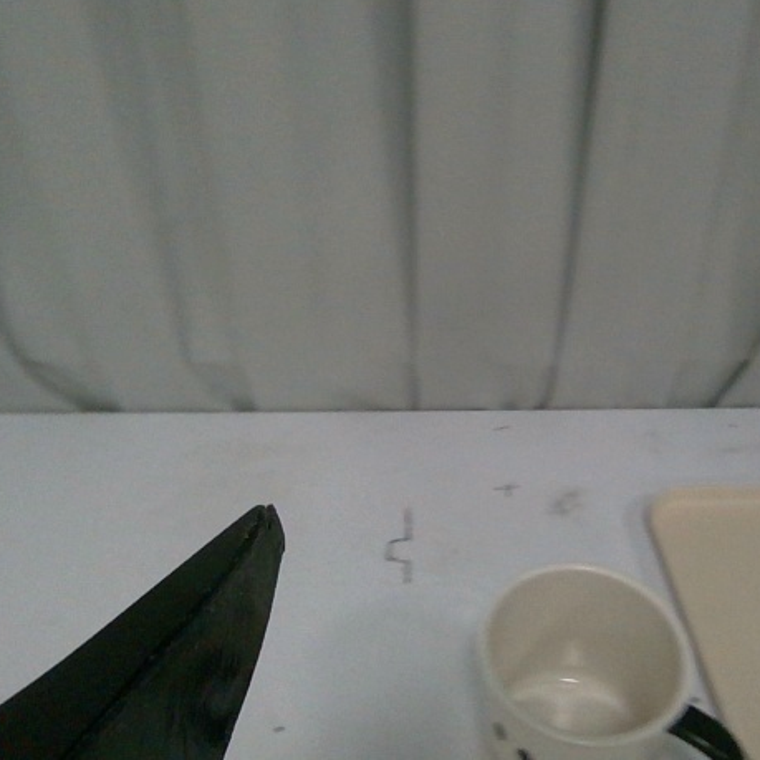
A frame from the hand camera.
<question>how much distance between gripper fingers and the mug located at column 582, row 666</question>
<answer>31.5 cm</answer>
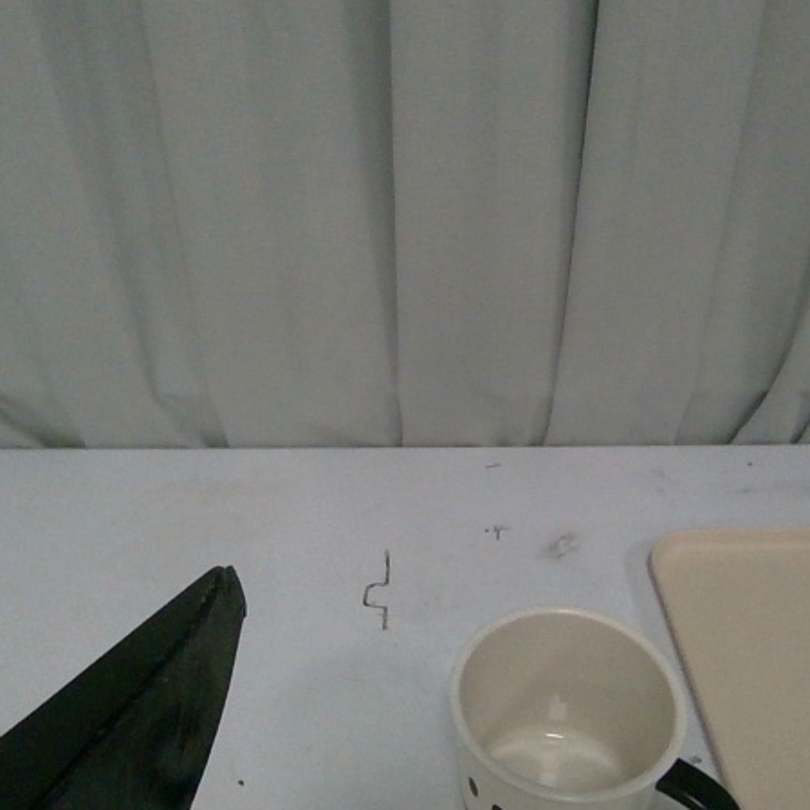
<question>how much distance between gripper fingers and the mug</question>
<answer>30.9 cm</answer>
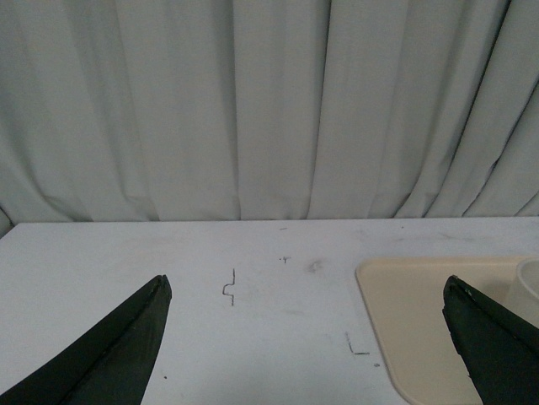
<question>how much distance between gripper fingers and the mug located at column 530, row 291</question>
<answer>33.8 cm</answer>
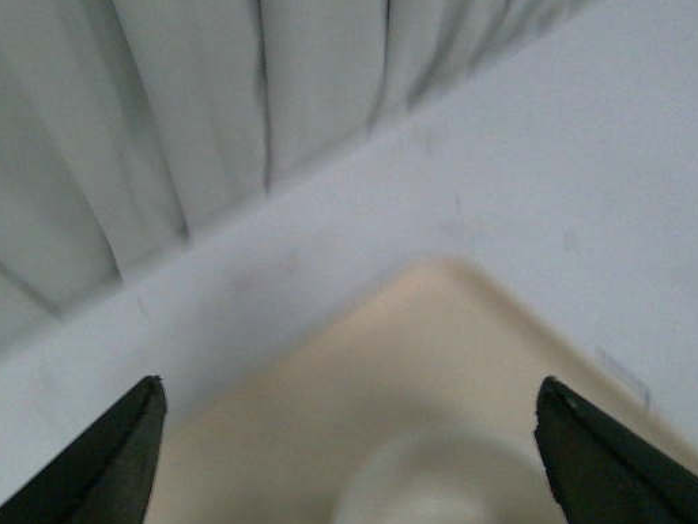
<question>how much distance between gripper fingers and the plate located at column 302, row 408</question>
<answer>21.2 cm</answer>
